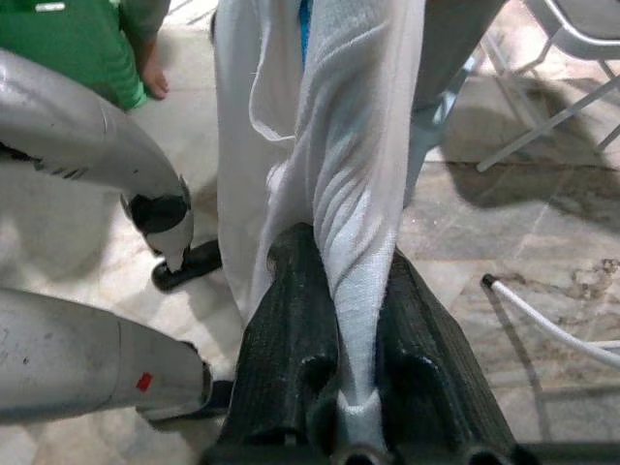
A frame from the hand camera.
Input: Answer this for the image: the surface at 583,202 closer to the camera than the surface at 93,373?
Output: No
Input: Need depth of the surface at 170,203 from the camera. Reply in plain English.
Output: Looks like 55.8 cm.
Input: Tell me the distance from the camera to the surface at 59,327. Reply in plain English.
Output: Its depth is about 29.5 cm.
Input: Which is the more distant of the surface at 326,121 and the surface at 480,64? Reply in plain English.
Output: Farther: the surface at 480,64
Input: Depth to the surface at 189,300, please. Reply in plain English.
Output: It's 88.6 cm away.
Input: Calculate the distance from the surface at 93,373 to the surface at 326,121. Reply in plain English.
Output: Estimated: 33.5 cm.
